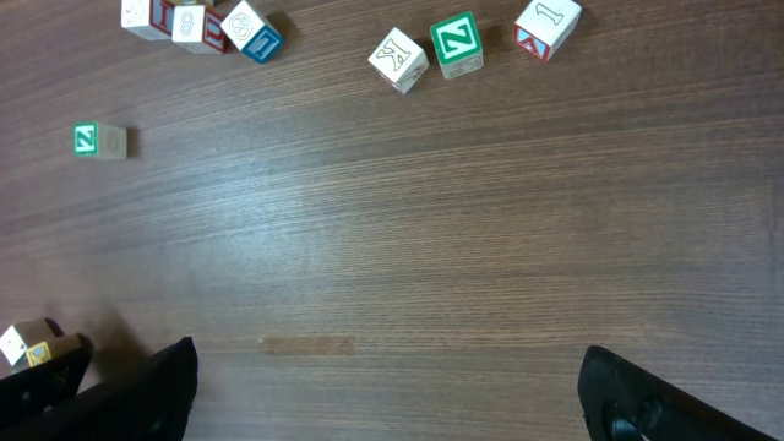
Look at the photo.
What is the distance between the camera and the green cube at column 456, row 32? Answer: The z-distance from the camera to the green cube at column 456, row 32 is 26.9 cm.
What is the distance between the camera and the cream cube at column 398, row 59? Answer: The z-distance from the camera to the cream cube at column 398, row 59 is 28.0 cm.
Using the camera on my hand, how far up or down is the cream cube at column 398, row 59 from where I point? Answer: To line the gripper up with the cream cube at column 398, row 59 in its own frame, it must move 5.8 cm up.
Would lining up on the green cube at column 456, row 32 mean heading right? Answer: yes
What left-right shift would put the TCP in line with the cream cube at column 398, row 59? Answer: The side-to-side move that centers the gripper on the cream cube at column 398, row 59 is 0.6 cm right.
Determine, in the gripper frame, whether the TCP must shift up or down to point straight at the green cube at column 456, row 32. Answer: For pointing at the green cube at column 456, row 32, the required vertical shift in the tool frame is up.
